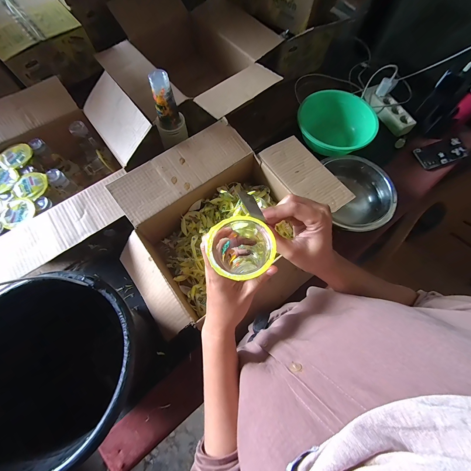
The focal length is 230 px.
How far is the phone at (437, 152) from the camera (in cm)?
72.6
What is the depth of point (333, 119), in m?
0.66
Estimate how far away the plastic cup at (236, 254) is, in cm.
29.6
